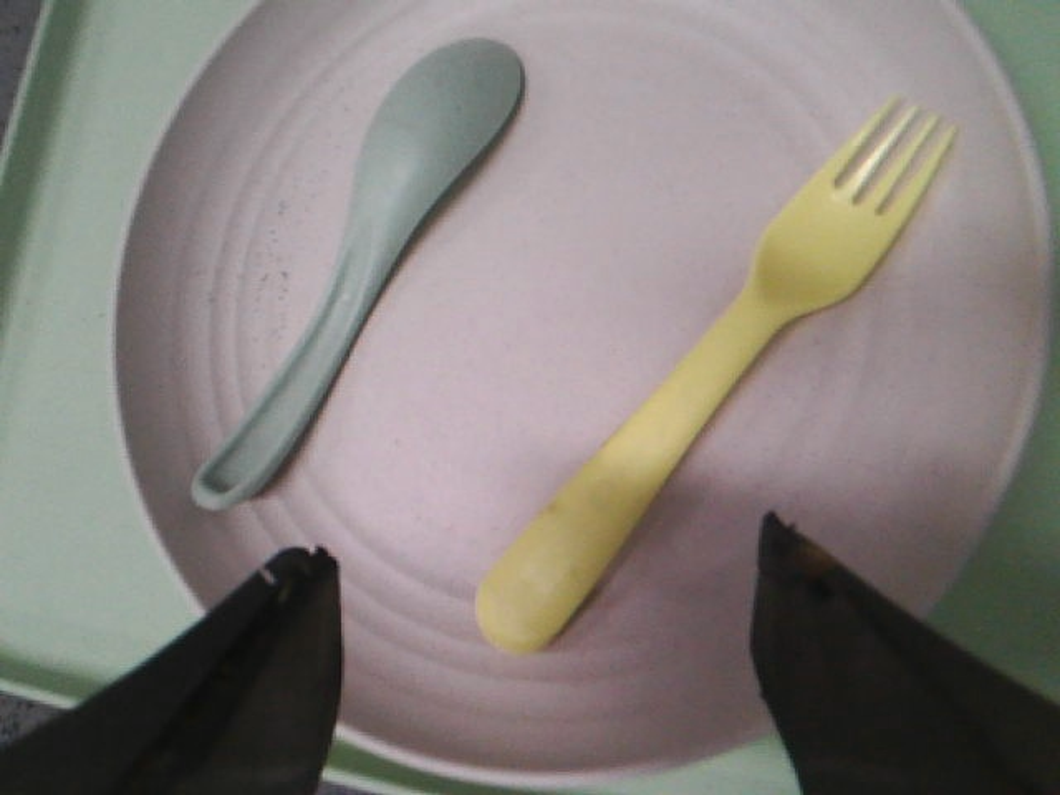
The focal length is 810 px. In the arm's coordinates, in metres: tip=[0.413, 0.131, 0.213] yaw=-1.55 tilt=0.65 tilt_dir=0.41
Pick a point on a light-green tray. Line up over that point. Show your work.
Light-green tray: pixel (93, 597)
Spot straight below the gripper: (645, 588)
Gap right in the picture: about -0.166 m
Gap up in the picture: about 0.000 m
Picture right, in the arm's axes = (cos(yaw), sin(yaw)) = (cos(-1.55), sin(-1.55)) = (0.021, -1.000)
Picture up, in the arm's axes = (-sin(yaw), cos(yaw)) = (1.000, 0.021)
Move = gap right * picture right + gap up * picture up = -0.166 * (0.021, -1.000) + 0.000 * (1.000, 0.021) = (-0.003, 0.166) m
Goal = tip + move = (0.413, 0.131) + (-0.003, 0.166) = (0.410, 0.297) m
Length of the move = sqrt((-0.003)^2 + 0.166^2) = 0.166 m
Lined up before moving (within 0.02 m)? 0.166 >= 0.02, so no
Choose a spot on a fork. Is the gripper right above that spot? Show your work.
Fork: pixel (830, 236)
Spot straight below the gripper: (645, 588)
Gap right in the picture: about 0.050 m
Gap up in the picture: about 0.083 m
Picture right, in the arm's axes = (cos(yaw), sin(yaw)) = (cos(-1.55), sin(-1.55)) = (0.021, -1.000)
Picture up, in the arm's axes = (-sin(yaw), cos(yaw)) = (1.000, 0.021)
Move = gap right * picture right + gap up * picture up = 0.050 * (0.021, -1.000) + 0.083 * (1.000, 0.021) = (0.084, -0.048) m
Goal = tip + move = (0.413, 0.131) + (0.084, -0.048) = (0.497, 0.083) m
Length of the move = sqrt(0.084^2 + (-0.048)^2) = 0.097 m
Lined up (within 0.02 m)? 0.097 >= 0.02, so no
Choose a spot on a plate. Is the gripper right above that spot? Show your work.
Plate: pixel (674, 120)
Spot straight below the gripper: (645, 588)
Gap right in the picture: about 0.015 m
Gap up in the picture: about 0.123 m
Picture right, in the arm's axes = (cos(yaw), sin(yaw)) = (cos(-1.55), sin(-1.55)) = (0.021, -1.000)
Picture up, in the arm's axes = (-sin(yaw), cos(yaw)) = (1.000, 0.021)
Move = gap right * picture right + gap up * picture up = 0.015 * (0.021, -1.000) + 0.123 * (1.000, 0.021) = (0.123, -0.012) m
Goal = tip + move = (0.413, 0.131) + (0.123, -0.012) = (0.536, 0.119) m
Length of the move = sqrt(0.123^2 + (-0.012)^2) = 0.124 m
Lined up (within 0.02 m)? 0.124 >= 0.02, so no
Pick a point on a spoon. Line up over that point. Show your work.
Spoon: pixel (451, 106)
Spot straight below the gripper: (645, 588)
Gap right in the picture: about -0.044 m
Gap up in the picture: about 0.129 m
Picture right, in the arm's axes = (cos(yaw), sin(yaw)) = (cos(-1.55), sin(-1.55)) = (0.021, -1.000)
Picture up, in the arm's axes = (-sin(yaw), cos(yaw)) = (1.000, 0.021)
Move = gap right * picture right + gap up * picture up = -0.044 * (0.021, -1.000) + 0.129 * (1.000, 0.021) = (0.128, 0.047) m
Goal = tip + move = (0.413, 0.131) + (0.128, 0.047) = (0.541, 0.178) m
Length of the move = sqrt(0.128^2 + 0.047^2) = 0.136 m
Lined up before moving (within 0.02 m)? 0.136 >= 0.02, so no
